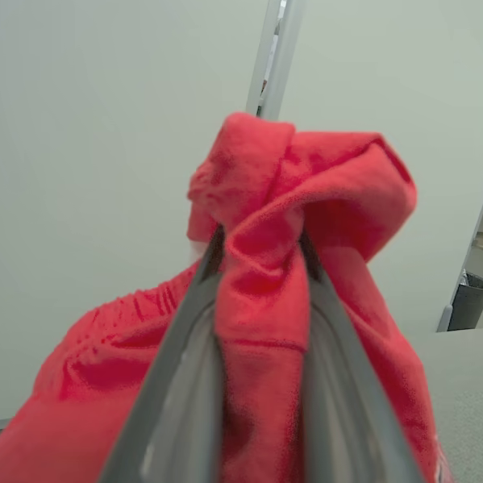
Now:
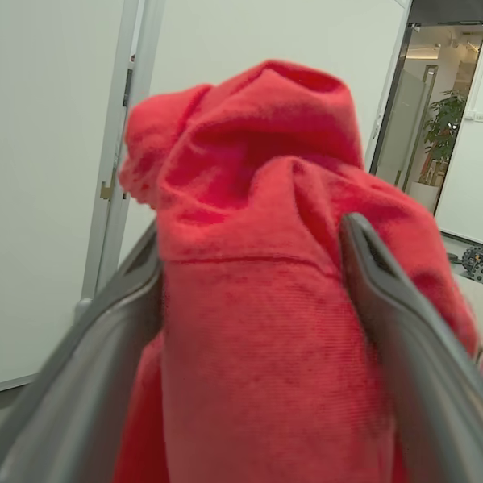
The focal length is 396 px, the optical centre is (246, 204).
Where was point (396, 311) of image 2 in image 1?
on the gripper
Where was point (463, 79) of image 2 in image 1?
out of view
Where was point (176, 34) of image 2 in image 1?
[304, 70]
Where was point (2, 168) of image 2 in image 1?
[141, 201]
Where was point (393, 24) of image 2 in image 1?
out of view
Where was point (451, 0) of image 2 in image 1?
out of view
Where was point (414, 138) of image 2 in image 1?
out of view
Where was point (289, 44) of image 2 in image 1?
[414, 76]
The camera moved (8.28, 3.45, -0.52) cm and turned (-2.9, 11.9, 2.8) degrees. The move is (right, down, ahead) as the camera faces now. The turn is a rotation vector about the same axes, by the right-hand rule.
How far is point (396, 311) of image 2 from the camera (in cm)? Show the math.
Match in image 1: it moves with the camera, so can't triangulate
Estimated depth ≈ 7.3 cm
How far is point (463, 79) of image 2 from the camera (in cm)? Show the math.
Match in image 1: out of view, so can't triangulate
Estimated depth ≈ 413.1 cm
